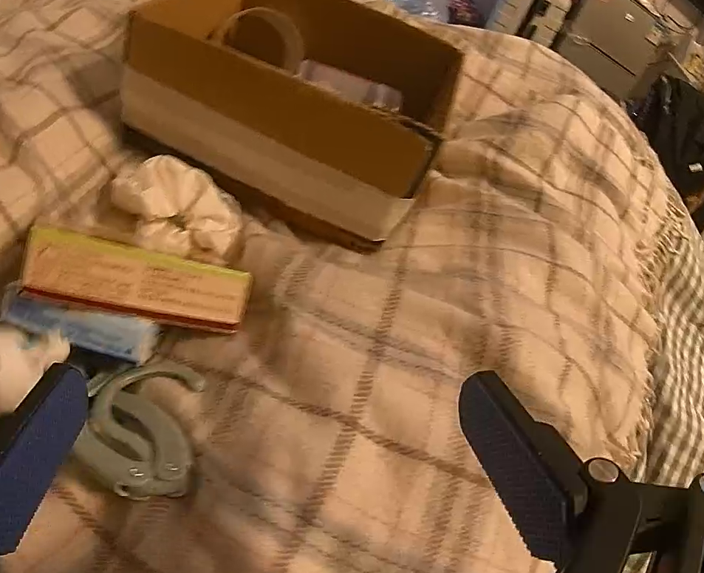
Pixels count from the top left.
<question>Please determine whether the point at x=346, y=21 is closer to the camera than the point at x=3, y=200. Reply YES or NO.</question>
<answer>NO</answer>
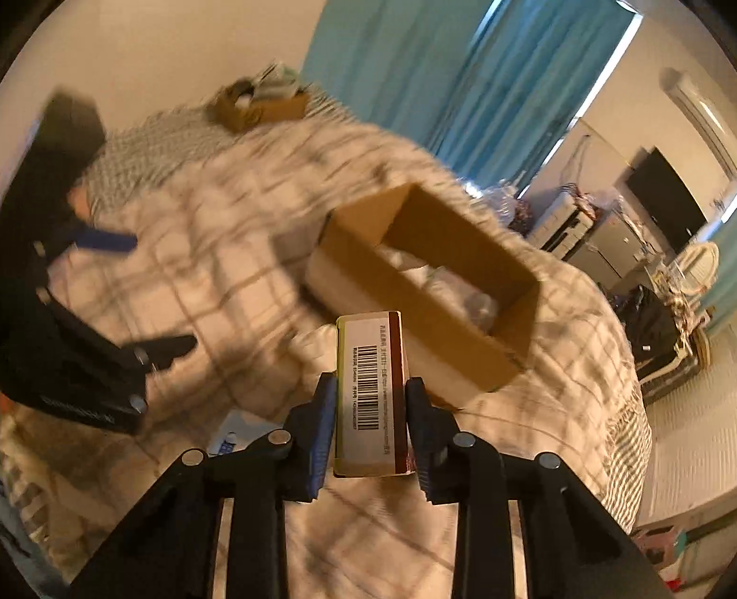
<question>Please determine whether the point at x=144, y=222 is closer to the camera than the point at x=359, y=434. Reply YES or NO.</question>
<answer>NO</answer>
